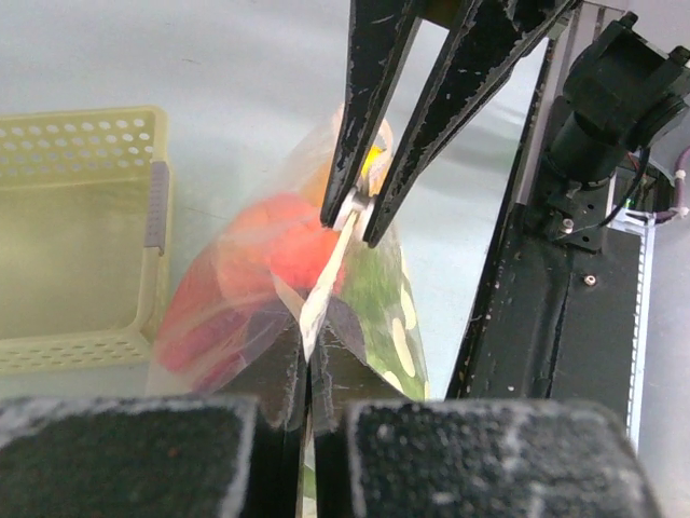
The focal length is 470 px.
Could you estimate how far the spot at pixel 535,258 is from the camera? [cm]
43.5 centimeters

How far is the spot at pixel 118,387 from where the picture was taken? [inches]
13.8 inches

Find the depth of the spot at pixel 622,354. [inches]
15.4 inches

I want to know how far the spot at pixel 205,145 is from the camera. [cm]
48.2 centimeters

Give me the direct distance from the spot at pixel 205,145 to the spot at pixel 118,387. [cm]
25.8 centimeters

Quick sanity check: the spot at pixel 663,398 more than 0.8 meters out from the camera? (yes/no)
no

